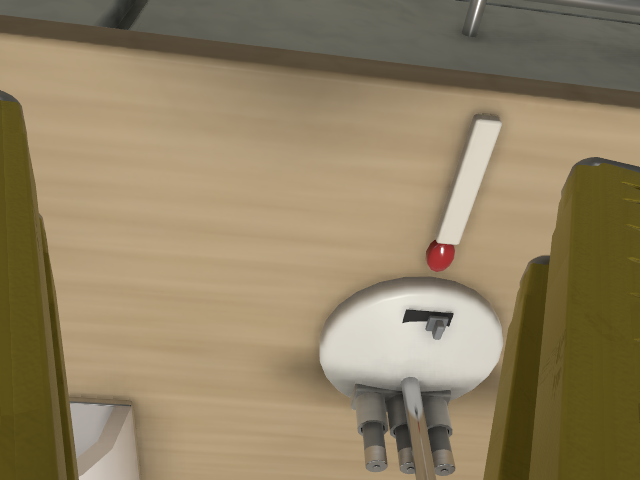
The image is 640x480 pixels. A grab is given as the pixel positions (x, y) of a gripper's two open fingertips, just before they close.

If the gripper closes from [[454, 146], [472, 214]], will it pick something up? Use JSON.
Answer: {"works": false, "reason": "slips"}

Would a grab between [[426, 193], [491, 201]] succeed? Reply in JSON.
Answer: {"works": true}

